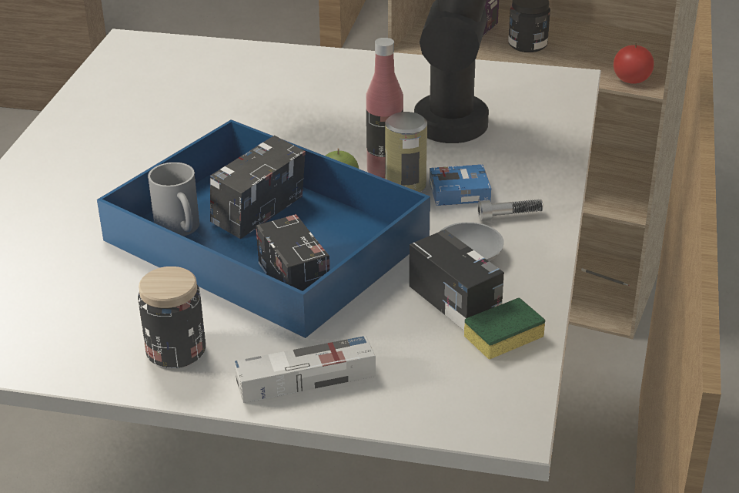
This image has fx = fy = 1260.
distance camera the box located at (454, 276)
Answer: About 1.7 m
distance camera the can located at (406, 149)
Answer: About 2.0 m
distance camera point (349, 199)
Answer: About 2.0 m
distance camera the bottle located at (381, 105)
Answer: About 2.0 m
distance camera point (620, 350)
Answer: About 3.0 m
distance camera point (557, 186)
Answer: About 2.0 m
